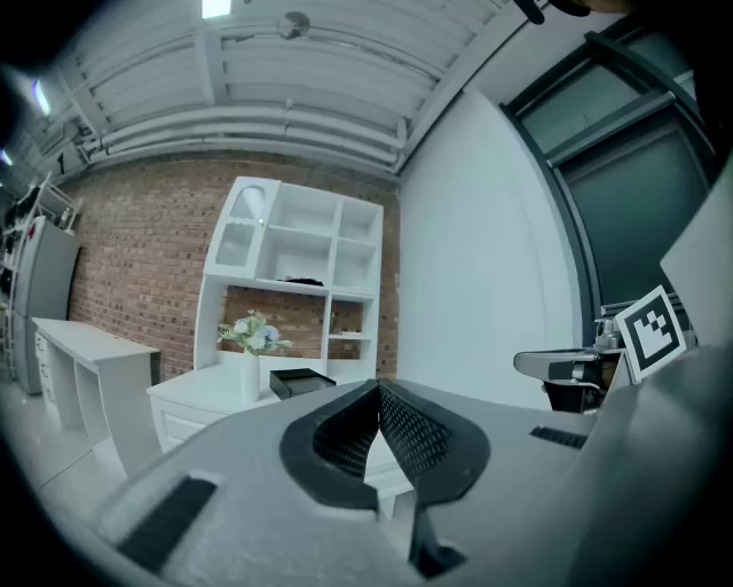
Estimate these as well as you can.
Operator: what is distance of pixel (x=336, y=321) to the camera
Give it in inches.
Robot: Roughly 47.1 inches.
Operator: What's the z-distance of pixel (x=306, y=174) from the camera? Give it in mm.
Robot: It's 1293 millimeters away.
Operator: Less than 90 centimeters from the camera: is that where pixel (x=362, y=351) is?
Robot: No
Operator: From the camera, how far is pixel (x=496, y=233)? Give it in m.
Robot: About 0.673 meters from the camera.
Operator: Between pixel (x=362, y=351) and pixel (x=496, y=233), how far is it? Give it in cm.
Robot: About 101.4 centimeters apart.
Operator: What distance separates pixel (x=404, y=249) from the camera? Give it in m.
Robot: Roughly 1.421 meters from the viewpoint.
